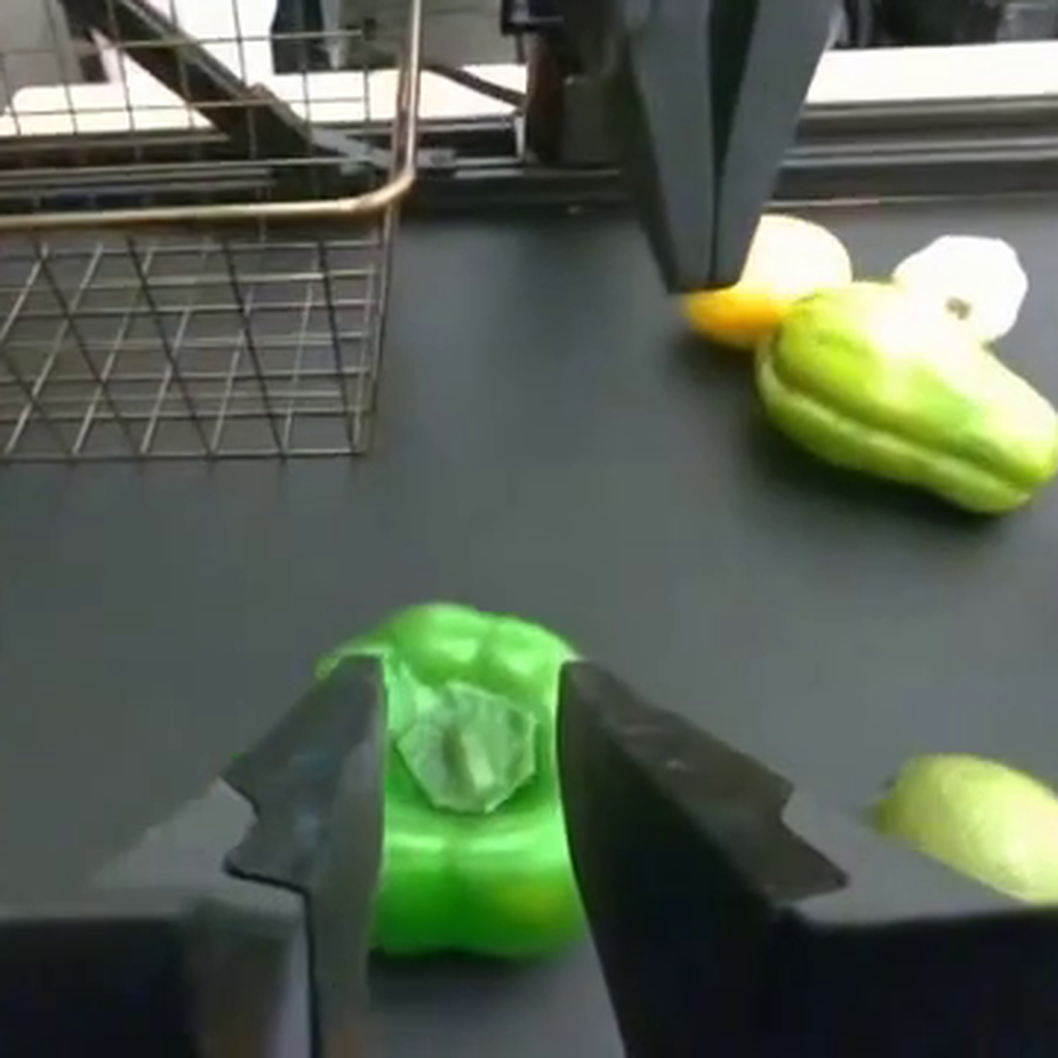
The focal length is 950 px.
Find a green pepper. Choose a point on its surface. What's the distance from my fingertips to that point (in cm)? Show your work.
Where the fingertips would meet: at (483, 696), depth ≈ 10.9 cm
Green pepper: at (480, 897), depth ≈ 18.9 cm
Forward = object depth − fingertip depth = 18.9 − 10.9 = 8.0 cm
Right of the fingertips ≈ 0.7 cm
Down from the fingertips ≈ 5.4 cm
Total distance = √(forward² + right² + down²) = √(8.0² + 0.7² + 5.4²) = 9.7 cm
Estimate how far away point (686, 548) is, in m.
0.33
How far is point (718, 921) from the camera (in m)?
0.07
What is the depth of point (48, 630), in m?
0.32
